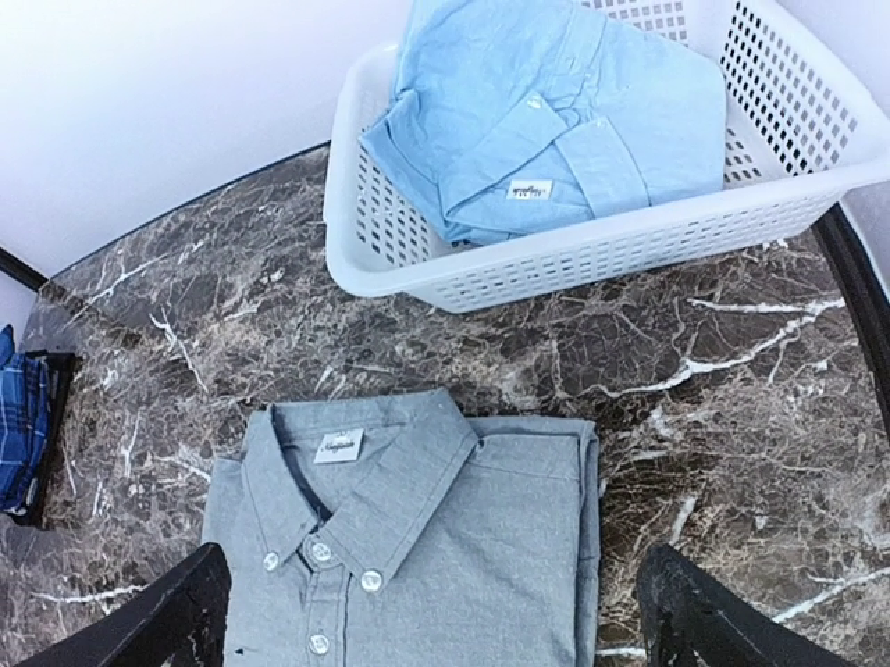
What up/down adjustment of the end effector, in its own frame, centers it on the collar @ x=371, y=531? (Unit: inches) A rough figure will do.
It's 5 in down in the gripper's frame.
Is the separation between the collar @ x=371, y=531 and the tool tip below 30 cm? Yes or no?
Yes
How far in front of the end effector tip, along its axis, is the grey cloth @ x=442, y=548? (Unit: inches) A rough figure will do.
It's 4 in.
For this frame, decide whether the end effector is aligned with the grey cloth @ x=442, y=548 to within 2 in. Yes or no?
No
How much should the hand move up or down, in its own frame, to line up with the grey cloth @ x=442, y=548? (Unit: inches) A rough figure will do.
It's 5 in down in the gripper's frame.
